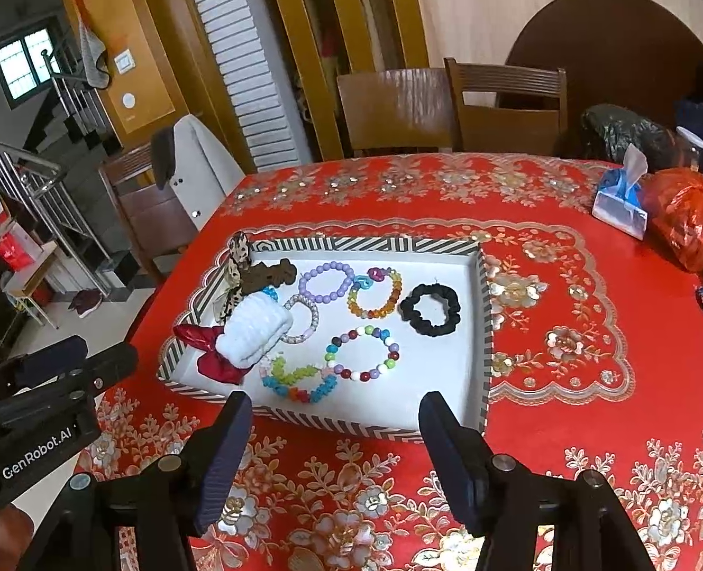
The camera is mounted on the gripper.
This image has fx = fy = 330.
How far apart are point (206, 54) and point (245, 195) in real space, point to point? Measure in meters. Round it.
0.71 metres
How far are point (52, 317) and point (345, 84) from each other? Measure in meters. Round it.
2.81 metres
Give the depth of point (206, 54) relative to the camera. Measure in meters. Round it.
0.84 metres
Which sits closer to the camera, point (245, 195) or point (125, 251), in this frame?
Point (245, 195)
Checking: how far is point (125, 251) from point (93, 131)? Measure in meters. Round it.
1.83 metres
